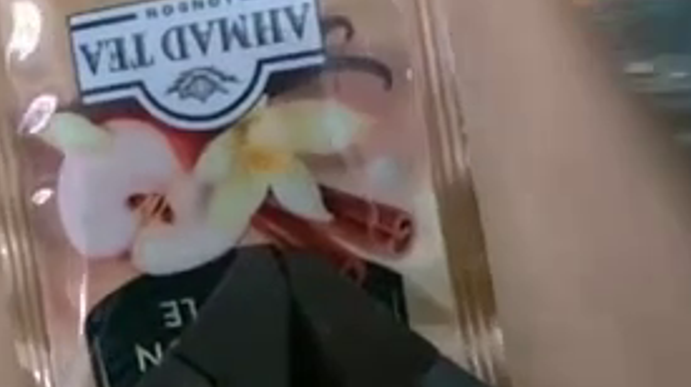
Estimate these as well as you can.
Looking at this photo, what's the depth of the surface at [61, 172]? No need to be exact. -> 10 cm
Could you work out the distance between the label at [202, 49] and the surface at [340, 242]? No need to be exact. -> 3 cm
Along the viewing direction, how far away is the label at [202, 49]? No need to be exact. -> 10 cm
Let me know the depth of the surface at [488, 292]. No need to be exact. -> 11 cm
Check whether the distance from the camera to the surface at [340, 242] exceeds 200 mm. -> no
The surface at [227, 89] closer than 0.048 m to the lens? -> no
